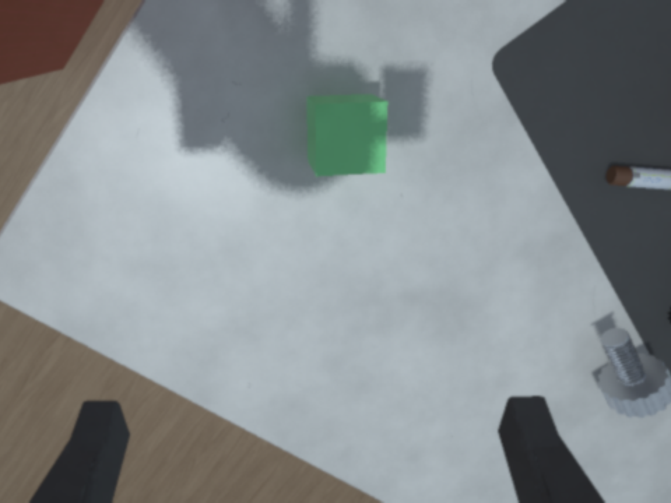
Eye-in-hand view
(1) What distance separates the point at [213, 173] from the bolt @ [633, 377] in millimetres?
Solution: Somewhere around 331 millimetres.
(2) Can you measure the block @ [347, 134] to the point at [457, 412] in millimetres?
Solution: ~249 millimetres
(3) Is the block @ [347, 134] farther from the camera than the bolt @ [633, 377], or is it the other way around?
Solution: That's the bolt.
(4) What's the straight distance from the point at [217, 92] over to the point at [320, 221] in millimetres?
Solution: 105 millimetres
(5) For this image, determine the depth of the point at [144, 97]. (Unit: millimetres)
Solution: Around 348 millimetres.
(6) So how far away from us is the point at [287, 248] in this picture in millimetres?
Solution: 396 millimetres from the camera.
